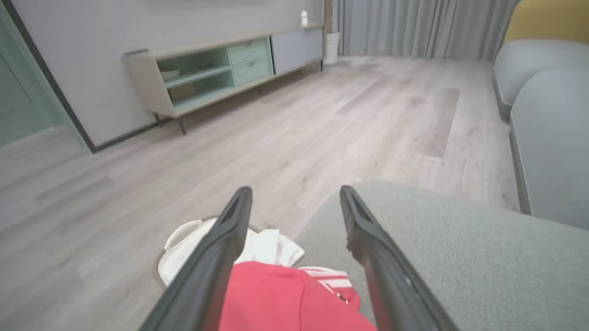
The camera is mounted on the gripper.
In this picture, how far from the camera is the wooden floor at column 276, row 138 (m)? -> approx. 1.37 metres
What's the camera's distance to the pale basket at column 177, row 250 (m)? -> approx. 0.61 metres
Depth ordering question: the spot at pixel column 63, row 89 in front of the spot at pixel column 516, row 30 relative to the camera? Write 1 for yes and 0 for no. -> 1
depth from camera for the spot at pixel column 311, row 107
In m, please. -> approx. 1.74 metres
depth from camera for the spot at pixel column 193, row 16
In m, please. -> approx. 1.66 metres
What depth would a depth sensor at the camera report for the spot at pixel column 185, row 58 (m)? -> approx. 1.65 metres
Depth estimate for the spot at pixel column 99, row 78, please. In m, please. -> approx. 1.33 metres
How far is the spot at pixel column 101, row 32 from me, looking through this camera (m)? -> approx. 1.27 metres
